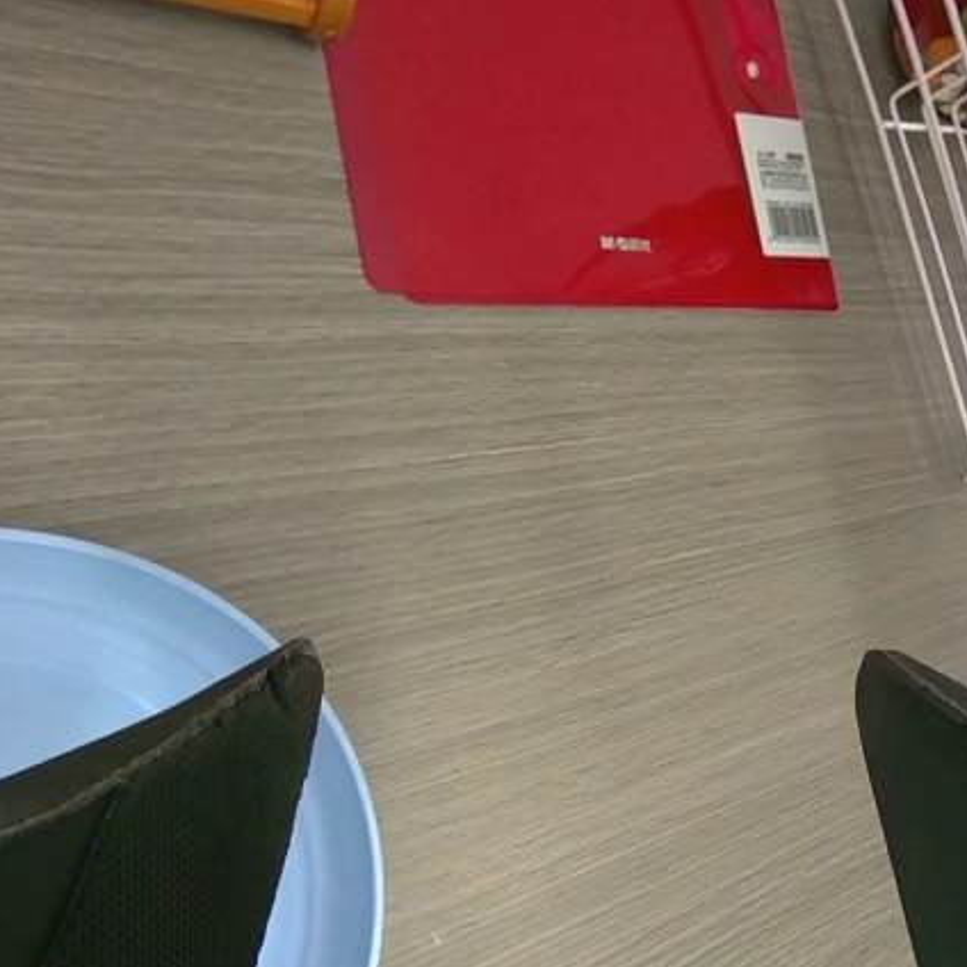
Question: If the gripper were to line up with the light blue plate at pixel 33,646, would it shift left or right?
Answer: left

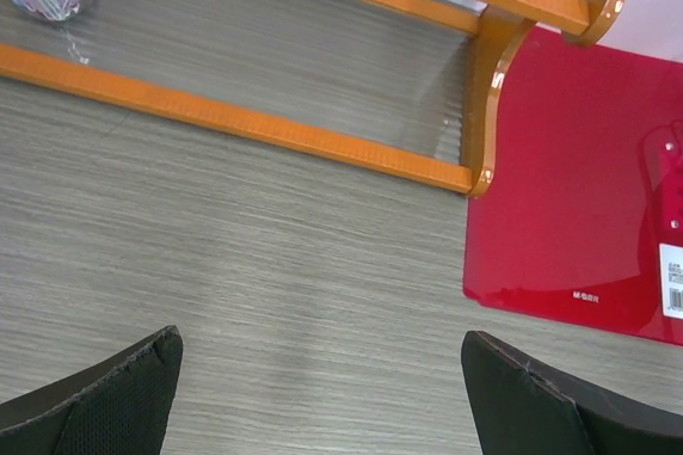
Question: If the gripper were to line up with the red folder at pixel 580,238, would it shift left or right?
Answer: right

